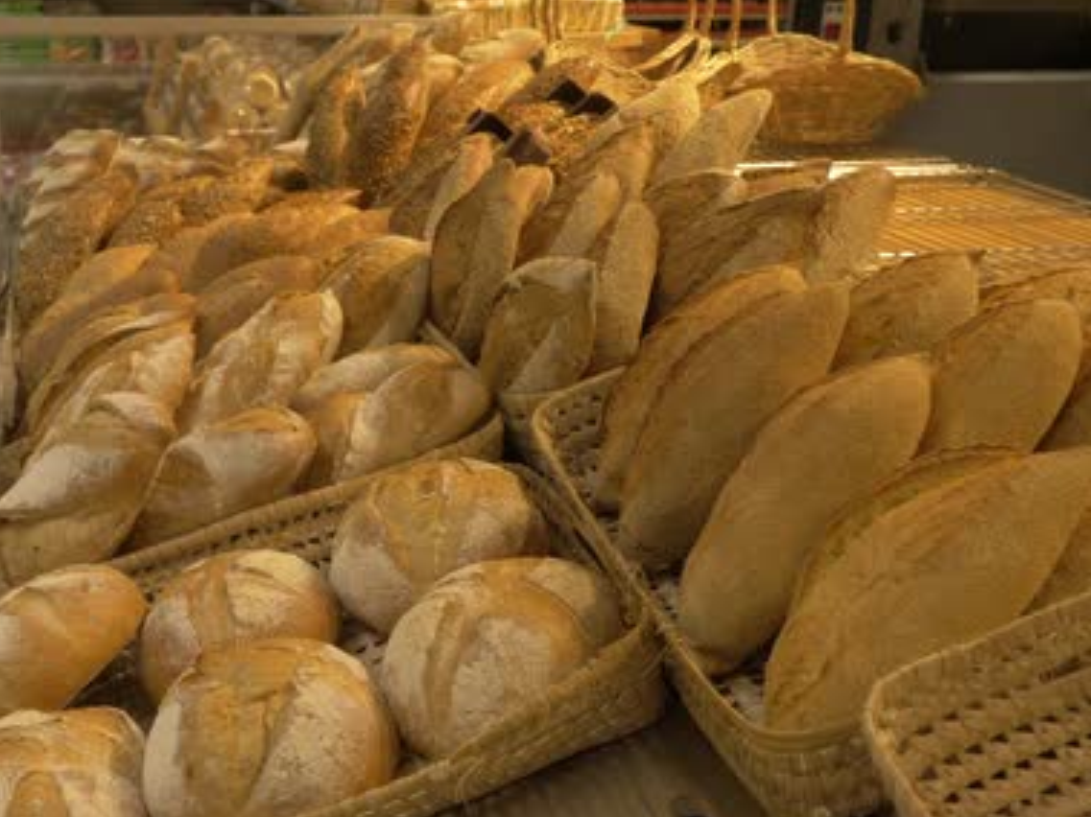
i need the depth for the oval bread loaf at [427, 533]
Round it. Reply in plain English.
From the viewpoint of this photo, the oval bread loaf at [427, 533] is 1.4 meters away.
